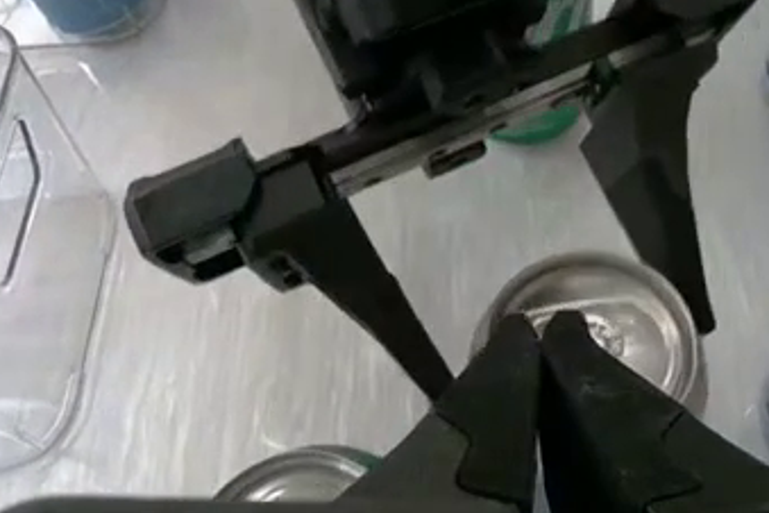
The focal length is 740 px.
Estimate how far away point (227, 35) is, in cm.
44.0
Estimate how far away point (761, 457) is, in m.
0.28
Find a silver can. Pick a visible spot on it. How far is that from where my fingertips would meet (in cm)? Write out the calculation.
Where the fingertips would meet: at (542, 355), depth ~ 11.0 cm
Silver can: at (597, 284), depth ~ 19.1 cm
Forward = object depth - fingertip depth = 19.1 - 11.0 = 8.1 cm
Right of the fingertips ~ 2.2 cm
Down from the fingertips ~ -0.4 cm
Straight-line distance = sqrt(forward**2 + right**2 + down**2) = sqrt(8.1**2 + 2.2**2 + (-0.4)**2) = 8.4 cm
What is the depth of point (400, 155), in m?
0.19
